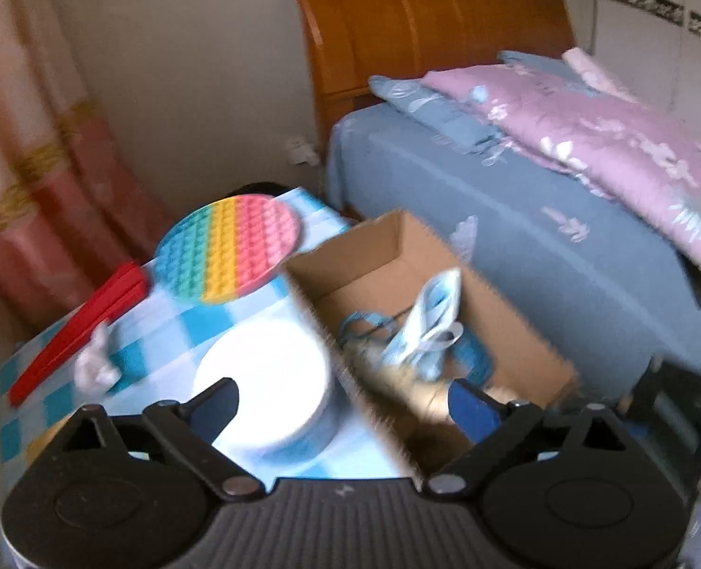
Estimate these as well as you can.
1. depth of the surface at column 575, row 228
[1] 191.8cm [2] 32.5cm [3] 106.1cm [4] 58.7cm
[4] 58.7cm
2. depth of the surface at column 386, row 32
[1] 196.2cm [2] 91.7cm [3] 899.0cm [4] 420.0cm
[2] 91.7cm
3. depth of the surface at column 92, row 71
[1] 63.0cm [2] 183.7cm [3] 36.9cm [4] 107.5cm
[1] 63.0cm
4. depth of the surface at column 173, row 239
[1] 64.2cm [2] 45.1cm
[2] 45.1cm
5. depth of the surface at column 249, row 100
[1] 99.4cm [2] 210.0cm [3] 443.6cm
[1] 99.4cm
